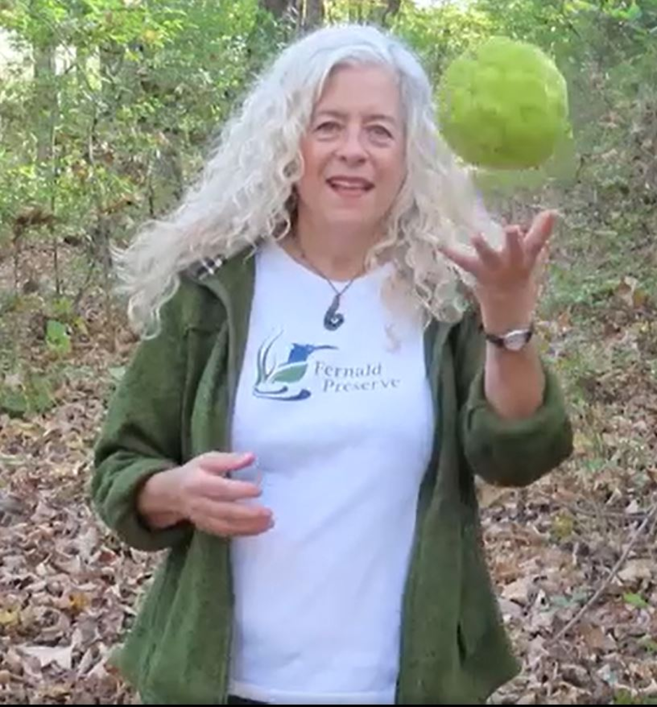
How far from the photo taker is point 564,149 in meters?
2.38

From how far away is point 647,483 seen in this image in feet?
19.7

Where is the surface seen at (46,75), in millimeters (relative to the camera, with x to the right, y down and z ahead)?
(-2121, -2090, 10102)

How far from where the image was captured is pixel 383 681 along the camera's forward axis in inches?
88.4

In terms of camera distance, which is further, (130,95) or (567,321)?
(130,95)

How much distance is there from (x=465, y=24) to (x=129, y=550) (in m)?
6.69

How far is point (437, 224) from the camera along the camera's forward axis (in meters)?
2.44

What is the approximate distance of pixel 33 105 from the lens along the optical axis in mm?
10352

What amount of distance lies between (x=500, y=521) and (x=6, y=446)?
10.0 ft

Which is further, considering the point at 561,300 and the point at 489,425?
the point at 561,300

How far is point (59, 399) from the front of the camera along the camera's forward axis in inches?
331

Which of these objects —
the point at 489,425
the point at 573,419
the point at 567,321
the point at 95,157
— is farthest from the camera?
the point at 95,157

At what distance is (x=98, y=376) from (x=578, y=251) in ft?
11.2

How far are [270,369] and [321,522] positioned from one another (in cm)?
28

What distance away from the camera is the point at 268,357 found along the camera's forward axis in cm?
234

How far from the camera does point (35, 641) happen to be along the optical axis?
508cm

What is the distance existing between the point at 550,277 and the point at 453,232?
6.42 m

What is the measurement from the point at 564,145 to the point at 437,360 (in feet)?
1.43

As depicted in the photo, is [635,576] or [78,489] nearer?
[635,576]

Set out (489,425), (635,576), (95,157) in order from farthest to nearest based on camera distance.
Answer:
(95,157) → (635,576) → (489,425)

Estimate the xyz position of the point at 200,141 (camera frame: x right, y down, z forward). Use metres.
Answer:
(-0.98, -1.62, 10.27)

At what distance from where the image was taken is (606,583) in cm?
483

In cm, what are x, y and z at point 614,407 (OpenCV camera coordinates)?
(150, 29, 703)
